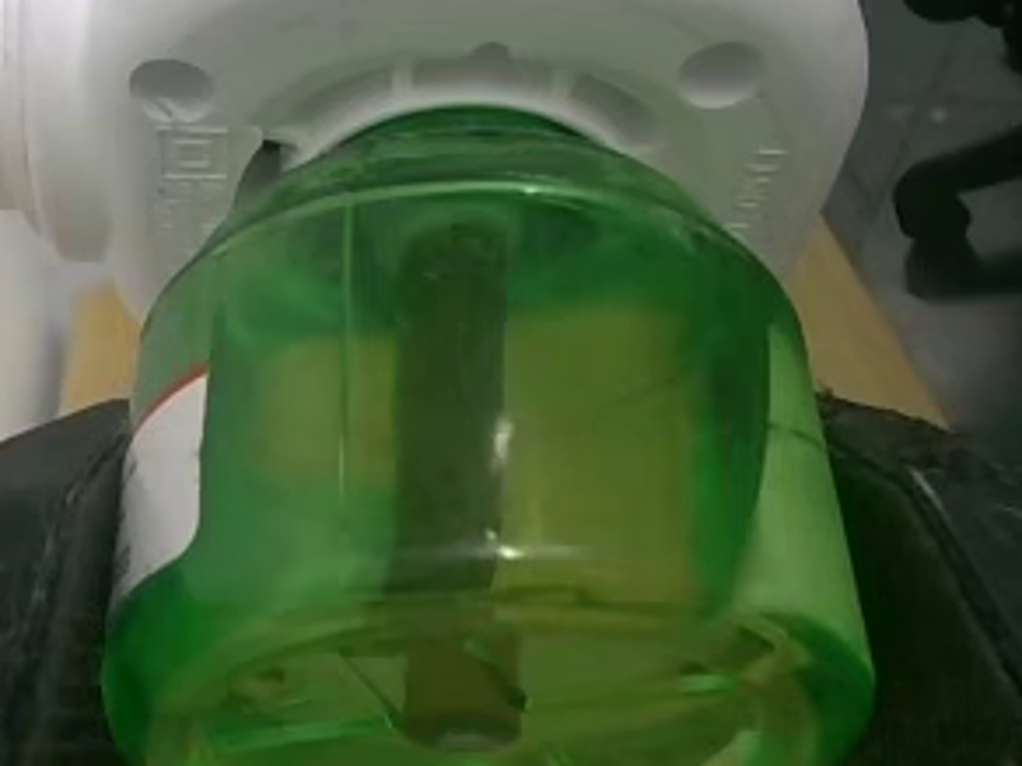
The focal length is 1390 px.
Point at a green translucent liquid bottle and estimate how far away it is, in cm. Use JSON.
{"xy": [484, 568], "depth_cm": 6.2}
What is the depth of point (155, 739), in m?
0.07
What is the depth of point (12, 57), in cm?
9.5
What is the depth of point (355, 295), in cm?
7.0
